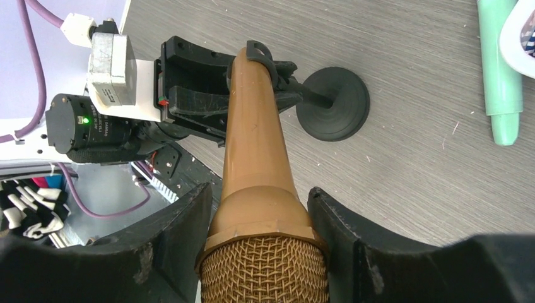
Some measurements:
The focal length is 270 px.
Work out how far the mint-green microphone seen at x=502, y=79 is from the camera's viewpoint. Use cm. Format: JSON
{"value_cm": 29}
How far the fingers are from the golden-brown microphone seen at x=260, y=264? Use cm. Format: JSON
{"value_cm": 7}
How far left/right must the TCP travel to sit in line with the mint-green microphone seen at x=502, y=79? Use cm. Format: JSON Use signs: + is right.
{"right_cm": 26}
